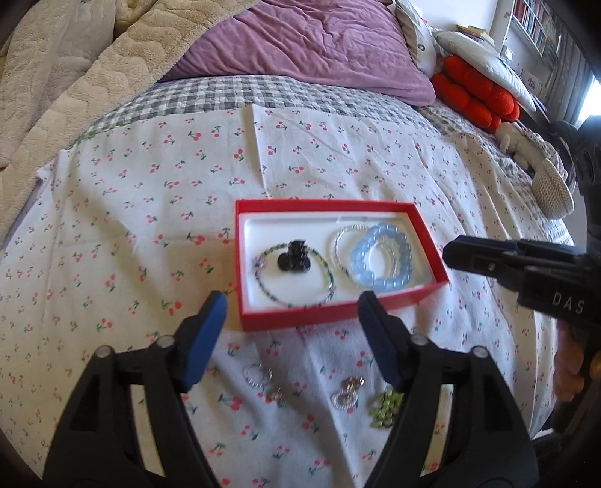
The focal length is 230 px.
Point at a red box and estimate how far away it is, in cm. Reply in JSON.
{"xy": [323, 205], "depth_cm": 19.6}
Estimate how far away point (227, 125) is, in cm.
27.1
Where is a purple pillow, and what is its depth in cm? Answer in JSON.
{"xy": [319, 41], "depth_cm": 41.3}
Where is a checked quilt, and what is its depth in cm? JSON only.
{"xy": [225, 94], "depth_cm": 31.1}
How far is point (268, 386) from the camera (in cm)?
15.0
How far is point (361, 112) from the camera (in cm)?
36.6
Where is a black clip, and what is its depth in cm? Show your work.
Position in the image: (293, 257)
Edges: (291, 241), (295, 273)
Span in the image = √((295 − 291)² + (273 − 241)²) = 32 px
Physical span ≈ 2.5 cm
Distance = focal length × physical span / span in the image = 230 × 2.5 / 32 = 18.0 cm
